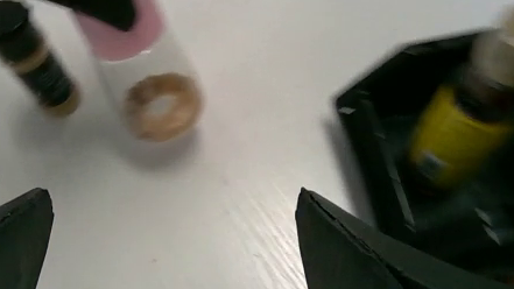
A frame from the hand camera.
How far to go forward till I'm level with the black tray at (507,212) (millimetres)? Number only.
39
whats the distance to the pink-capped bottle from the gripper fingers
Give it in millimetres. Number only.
148
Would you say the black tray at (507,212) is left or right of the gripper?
right
